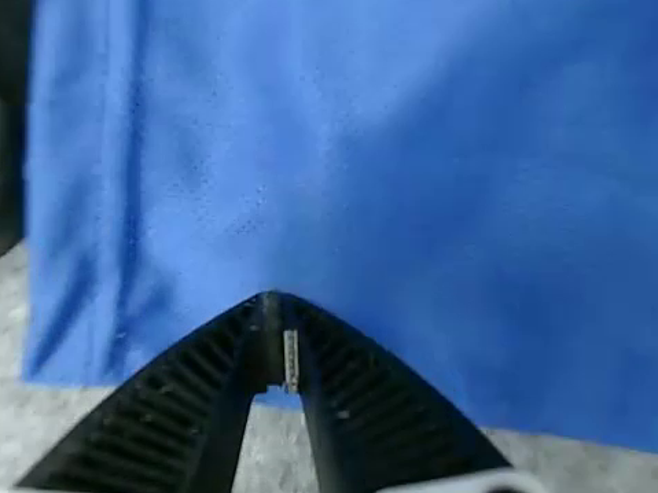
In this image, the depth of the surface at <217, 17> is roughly 13.1 cm.
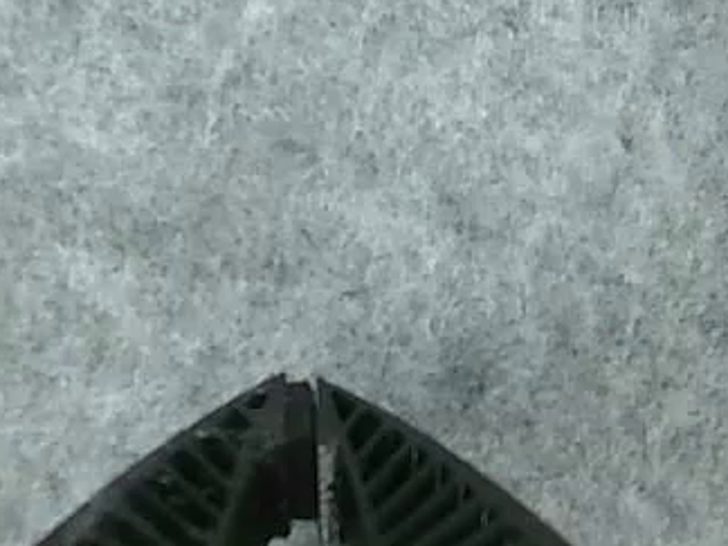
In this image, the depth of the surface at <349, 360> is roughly 13.9 cm.
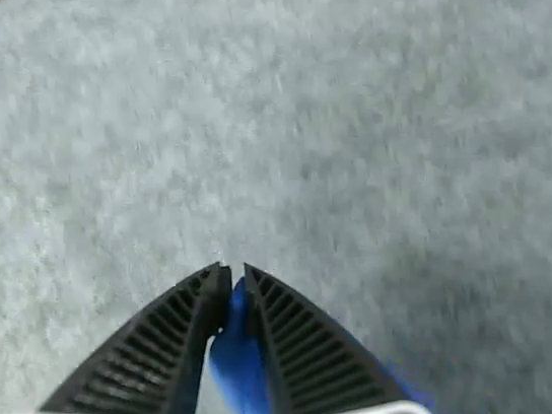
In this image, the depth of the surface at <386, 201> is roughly 17.6 cm.
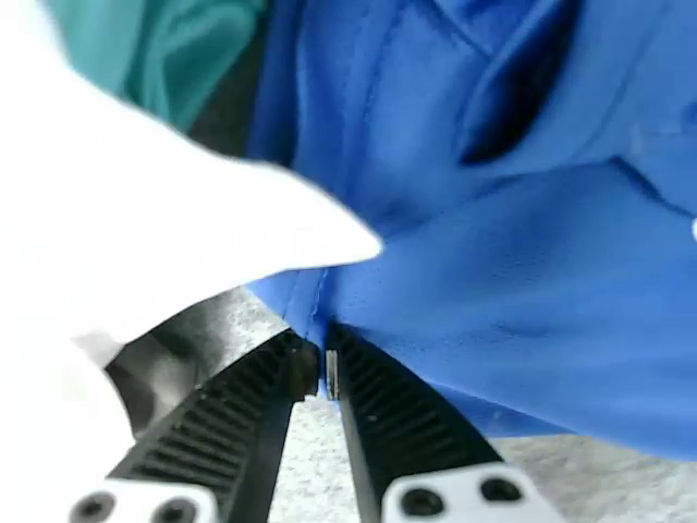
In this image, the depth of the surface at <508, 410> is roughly 15.0 cm.
